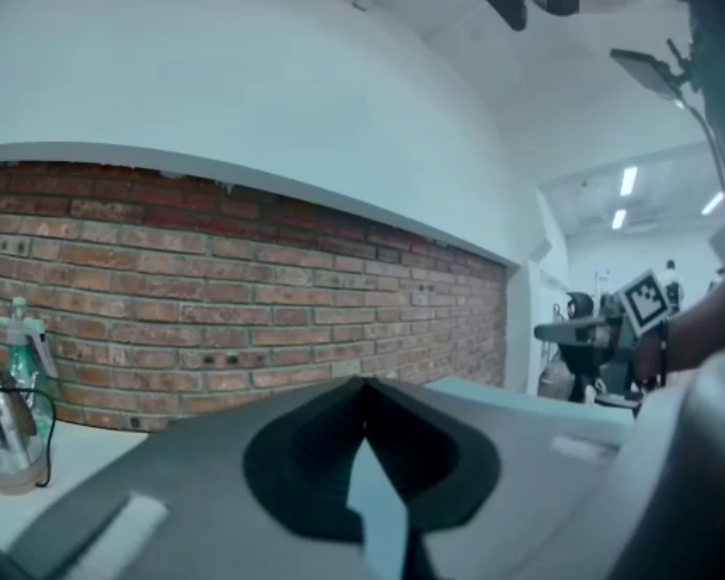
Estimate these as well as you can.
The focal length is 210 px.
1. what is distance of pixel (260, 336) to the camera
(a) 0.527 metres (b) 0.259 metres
a
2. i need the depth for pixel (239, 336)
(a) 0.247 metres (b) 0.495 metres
b
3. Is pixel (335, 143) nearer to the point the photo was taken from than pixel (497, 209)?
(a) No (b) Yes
b
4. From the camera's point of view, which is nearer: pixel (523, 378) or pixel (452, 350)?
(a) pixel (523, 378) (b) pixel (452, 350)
b
